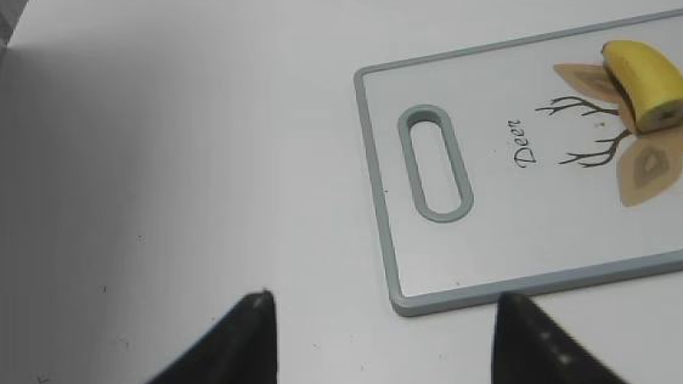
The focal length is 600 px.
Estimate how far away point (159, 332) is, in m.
0.37
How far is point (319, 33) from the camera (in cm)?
53.2
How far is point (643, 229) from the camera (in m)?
0.36
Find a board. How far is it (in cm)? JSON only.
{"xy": [568, 202], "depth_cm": 38.3}
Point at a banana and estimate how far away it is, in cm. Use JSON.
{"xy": [659, 92], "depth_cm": 39.5}
